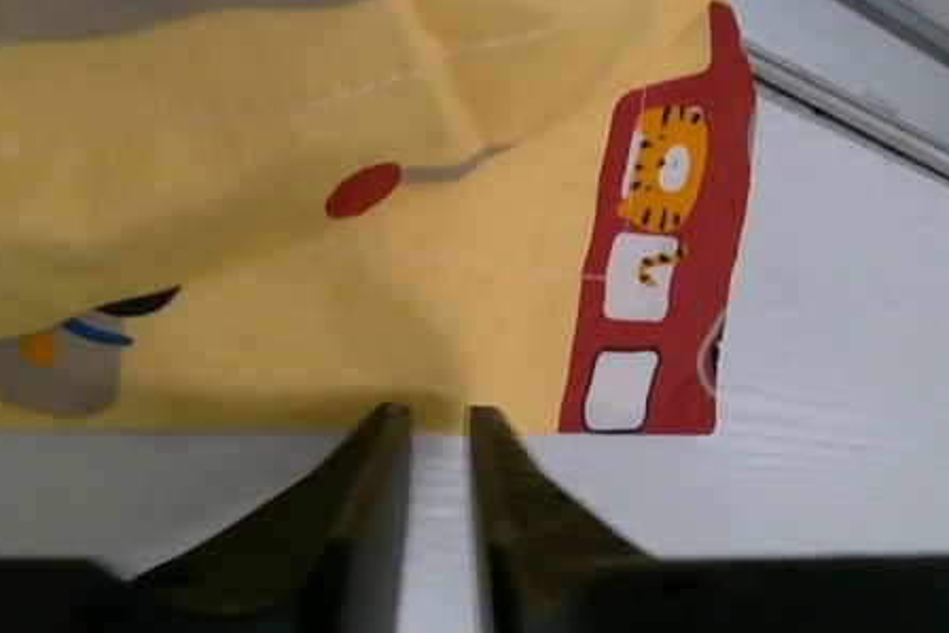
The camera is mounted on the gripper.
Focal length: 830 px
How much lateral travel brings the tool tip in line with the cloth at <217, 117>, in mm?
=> About 26 mm left, I think.
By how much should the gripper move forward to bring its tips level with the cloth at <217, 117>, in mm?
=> Roughly 8 mm ahead of the tips.
